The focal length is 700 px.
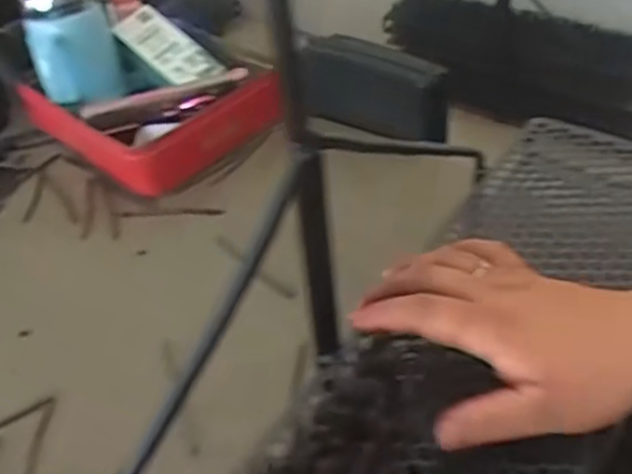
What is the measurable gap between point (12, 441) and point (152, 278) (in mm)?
167

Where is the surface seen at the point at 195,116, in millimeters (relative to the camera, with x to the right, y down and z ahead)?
(-120, -119, 681)

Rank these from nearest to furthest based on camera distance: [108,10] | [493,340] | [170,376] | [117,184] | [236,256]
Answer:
1. [493,340]
2. [170,376]
3. [236,256]
4. [117,184]
5. [108,10]

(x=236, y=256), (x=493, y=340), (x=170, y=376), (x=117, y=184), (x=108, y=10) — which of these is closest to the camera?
(x=493, y=340)

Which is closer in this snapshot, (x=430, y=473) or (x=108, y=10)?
(x=430, y=473)

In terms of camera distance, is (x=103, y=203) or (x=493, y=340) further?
(x=103, y=203)

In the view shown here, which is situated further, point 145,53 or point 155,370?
point 145,53

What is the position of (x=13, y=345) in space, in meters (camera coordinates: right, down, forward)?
(-0.228, 0.082, 0.527)

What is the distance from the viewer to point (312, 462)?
33.4cm

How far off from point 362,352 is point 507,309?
3.61 inches

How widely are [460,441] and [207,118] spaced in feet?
1.430

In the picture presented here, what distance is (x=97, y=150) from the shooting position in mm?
662

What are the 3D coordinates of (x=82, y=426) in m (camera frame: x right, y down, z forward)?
(-0.157, 0.127, 0.473)

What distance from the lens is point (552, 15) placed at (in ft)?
5.256

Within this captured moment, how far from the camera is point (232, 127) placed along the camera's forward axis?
2.279ft

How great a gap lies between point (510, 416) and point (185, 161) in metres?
0.451

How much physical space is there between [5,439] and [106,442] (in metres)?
0.070

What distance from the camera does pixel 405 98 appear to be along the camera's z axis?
2.326ft

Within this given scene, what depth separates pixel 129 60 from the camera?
73.9 cm

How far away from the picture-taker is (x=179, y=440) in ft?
1.540

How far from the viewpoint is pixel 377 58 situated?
67.1cm

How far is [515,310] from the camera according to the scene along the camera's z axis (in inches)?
14.29

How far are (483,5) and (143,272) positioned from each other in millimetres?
1338
